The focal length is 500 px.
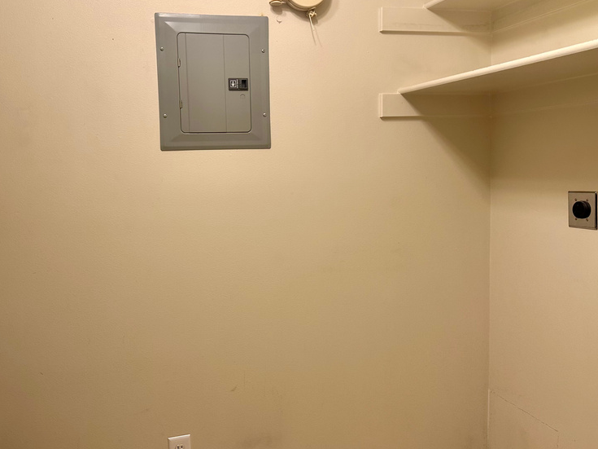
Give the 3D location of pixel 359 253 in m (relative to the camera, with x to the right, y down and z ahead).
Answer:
(0.23, 0.11, 1.99)

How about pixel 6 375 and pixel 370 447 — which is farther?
pixel 370 447

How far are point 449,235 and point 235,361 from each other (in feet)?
3.22

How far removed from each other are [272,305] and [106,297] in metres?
0.60

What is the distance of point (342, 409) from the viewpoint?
2.01 meters

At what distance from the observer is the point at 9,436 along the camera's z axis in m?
1.67

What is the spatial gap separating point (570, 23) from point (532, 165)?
48cm

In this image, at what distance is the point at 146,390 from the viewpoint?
1.79m

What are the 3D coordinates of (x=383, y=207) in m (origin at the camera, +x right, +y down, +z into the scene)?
(0.32, -0.07, 2.00)

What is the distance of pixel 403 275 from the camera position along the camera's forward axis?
2048mm

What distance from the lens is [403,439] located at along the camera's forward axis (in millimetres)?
2100

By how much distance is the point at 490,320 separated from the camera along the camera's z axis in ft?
7.12

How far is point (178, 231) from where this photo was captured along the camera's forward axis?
179 cm

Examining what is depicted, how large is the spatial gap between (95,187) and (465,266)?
1.47m

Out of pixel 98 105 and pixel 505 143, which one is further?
pixel 505 143

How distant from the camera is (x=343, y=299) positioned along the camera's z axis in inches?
78.0

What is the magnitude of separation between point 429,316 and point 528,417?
1.62 feet

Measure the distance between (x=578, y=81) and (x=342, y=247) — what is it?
95 centimetres

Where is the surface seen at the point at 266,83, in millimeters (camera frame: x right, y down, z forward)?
(-121, -514, 1827)

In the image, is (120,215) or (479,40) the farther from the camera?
(479,40)

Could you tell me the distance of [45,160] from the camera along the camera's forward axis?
164cm
